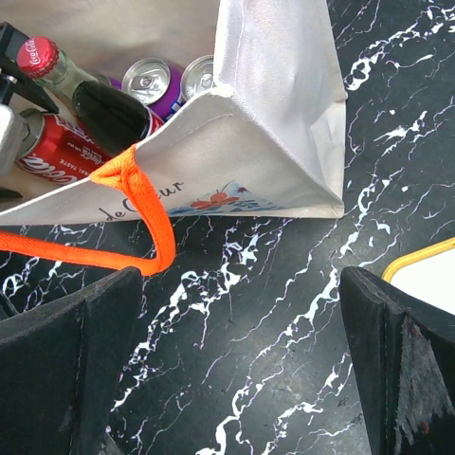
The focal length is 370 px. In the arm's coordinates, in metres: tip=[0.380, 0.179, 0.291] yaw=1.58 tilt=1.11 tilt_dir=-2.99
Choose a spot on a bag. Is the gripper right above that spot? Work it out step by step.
Bag: at (255, 146)
Where the gripper would land: (316, 297)
Offset right in the picture ≈ -0.012 m
Offset up in the picture ≈ 0.087 m
Picture right, in the arm's axes = (cos(yaw), sin(yaw)) = (cos(1.58), sin(1.58)) = (-0.009, 1.000)
Picture up, in the arm's axes = (-sin(yaw), cos(yaw)) = (-1.000, -0.009)
Move = offset right × picture right + offset up × picture up = -0.012 × (-0.009, 1.000) + 0.087 × (-1.000, -0.009) = (-0.087, -0.013) m
Target = tip + move = (0.380, 0.179) + (-0.087, -0.013) = (0.293, 0.166) m
Distance to move = √((-0.087)² + (-0.013)²) = 0.088 m
Lined up (within 0.02 m)? 0.088 ≥ 0.02, so no
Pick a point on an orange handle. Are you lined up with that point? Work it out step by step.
Orange handle: at (120, 174)
Where the gripper would land: (316, 297)
Offset right in the picture ≈ -0.077 m
Offset up in the picture ≈ 0.060 m
Picture right, in the arm's axes = (cos(yaw), sin(yaw)) = (cos(1.58), sin(1.58)) = (-0.009, 1.000)
Picture up, in the arm's axes = (-sin(yaw), cos(yaw)) = (-1.000, -0.009)
Move = offset right × picture right + offset up × picture up = -0.077 × (-0.009, 1.000) + 0.060 × (-1.000, -0.009) = (-0.059, -0.078) m
Target = tip + move = (0.380, 0.179) + (-0.059, -0.078) = (0.321, 0.101) m
Distance to move = √((-0.059)² + (-0.078)²) = 0.098 m
Lined up (within 0.02 m)? 0.098 ≥ 0.02, so no
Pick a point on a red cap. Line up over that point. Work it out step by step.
Red cap: at (38, 54)
Where the gripper would land: (316, 297)
Offset right in the picture ≈ -0.144 m
Offset up in the picture ≈ 0.147 m
Picture right, in the arm's axes = (cos(yaw), sin(yaw)) = (cos(1.58), sin(1.58)) = (-0.009, 1.000)
Picture up, in the arm's axes = (-sin(yaw), cos(yaw)) = (-1.000, -0.009)
Move = offset right × picture right + offset up × picture up = -0.144 × (-0.009, 1.000) + 0.147 × (-1.000, -0.009) = (-0.146, -0.145) m
Target = tip + move = (0.380, 0.179) + (-0.146, -0.145) = (0.234, 0.034) m
Distance to move = √((-0.146)² + (-0.145)²) = 0.206 m
Already lined up (within 0.02 m)? 0.206 ≥ 0.02, so no
